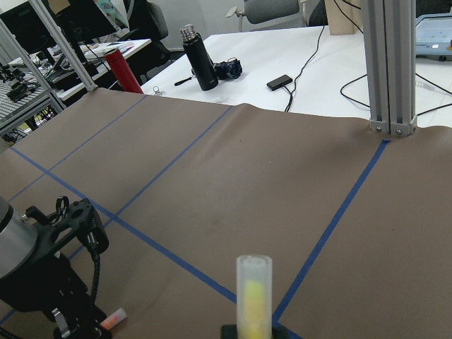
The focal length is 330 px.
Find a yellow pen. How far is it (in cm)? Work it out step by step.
Pixel: (253, 297)
Edges: (236, 296), (271, 296)
Span in pixels = 271 - 236 = 35 px
True span ≈ 1.6 cm
Depth = focal length * true span / span in pixels = 330 * 1.6 / 35 = 15.1 cm
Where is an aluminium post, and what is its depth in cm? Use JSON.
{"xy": [388, 63], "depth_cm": 47.6}
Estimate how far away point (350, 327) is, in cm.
36.2
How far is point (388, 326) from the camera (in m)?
0.35
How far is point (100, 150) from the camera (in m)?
0.92
